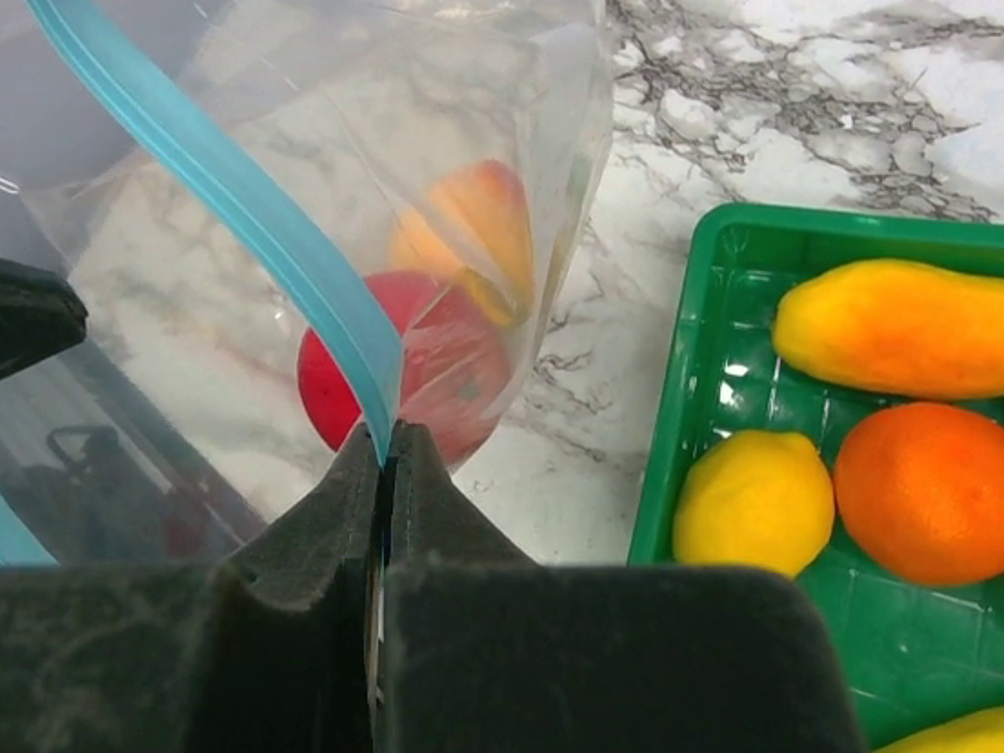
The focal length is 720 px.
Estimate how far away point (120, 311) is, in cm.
58.3
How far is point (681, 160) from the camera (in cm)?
41.7
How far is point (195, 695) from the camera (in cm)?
3.4
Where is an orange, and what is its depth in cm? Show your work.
Pixel: (921, 466)
Endpoints: (918, 402), (918, 582)
Size in the image = 582 − 402 = 180 px
Physical size ≈ 7.4 cm
Depth = focal length × physical size ÷ size in the image = 720 × 7.4 ÷ 180 = 29.6 cm
